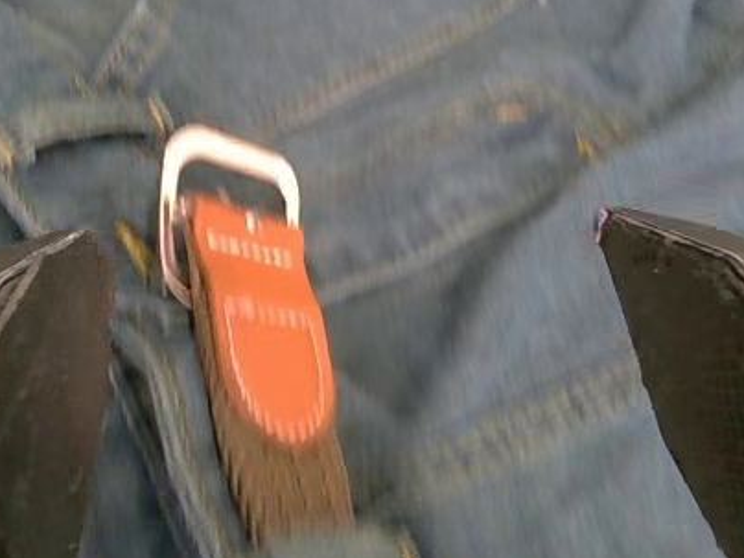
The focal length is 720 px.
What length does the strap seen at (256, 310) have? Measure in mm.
I'd guess 74 mm.
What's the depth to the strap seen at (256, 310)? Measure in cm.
The strap seen at (256, 310) sits about 16.3 cm away.
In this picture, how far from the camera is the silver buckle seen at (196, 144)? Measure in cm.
Its depth is about 20.5 cm.
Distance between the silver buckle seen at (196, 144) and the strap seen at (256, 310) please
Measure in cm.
6.2 cm or so.
